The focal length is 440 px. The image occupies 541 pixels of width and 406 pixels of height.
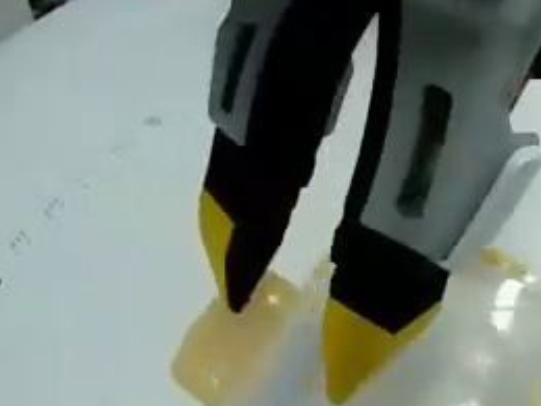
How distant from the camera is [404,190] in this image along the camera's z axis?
88mm

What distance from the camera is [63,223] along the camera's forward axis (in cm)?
33.5

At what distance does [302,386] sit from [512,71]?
197mm

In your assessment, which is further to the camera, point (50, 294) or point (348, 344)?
point (50, 294)

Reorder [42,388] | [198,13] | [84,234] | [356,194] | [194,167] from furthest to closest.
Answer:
[198,13], [194,167], [84,234], [42,388], [356,194]

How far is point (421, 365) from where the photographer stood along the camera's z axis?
0.216 metres

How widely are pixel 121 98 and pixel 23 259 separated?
0.206 m

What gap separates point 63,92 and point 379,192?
1.676 feet

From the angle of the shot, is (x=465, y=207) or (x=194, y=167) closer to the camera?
(x=465, y=207)

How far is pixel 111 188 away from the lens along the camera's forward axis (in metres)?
0.354

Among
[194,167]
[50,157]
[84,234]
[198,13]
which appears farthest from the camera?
[198,13]

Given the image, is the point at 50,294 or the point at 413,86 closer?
the point at 413,86

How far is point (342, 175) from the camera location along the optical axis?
322 millimetres

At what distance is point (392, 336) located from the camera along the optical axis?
0.330ft

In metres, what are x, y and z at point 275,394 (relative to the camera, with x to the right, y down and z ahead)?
(-0.001, 0.100, 0.220)

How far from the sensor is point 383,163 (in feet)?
0.293

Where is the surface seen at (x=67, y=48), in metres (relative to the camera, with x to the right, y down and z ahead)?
(-0.324, -0.228, 0.600)

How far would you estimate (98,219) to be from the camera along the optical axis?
33.1cm

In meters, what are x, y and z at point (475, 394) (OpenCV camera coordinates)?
(0.102, 0.102, 0.198)

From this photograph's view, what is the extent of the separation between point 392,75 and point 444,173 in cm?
2.2

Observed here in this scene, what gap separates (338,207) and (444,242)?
8.55 inches

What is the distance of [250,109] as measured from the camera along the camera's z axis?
121 millimetres

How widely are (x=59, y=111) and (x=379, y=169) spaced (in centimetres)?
47.2
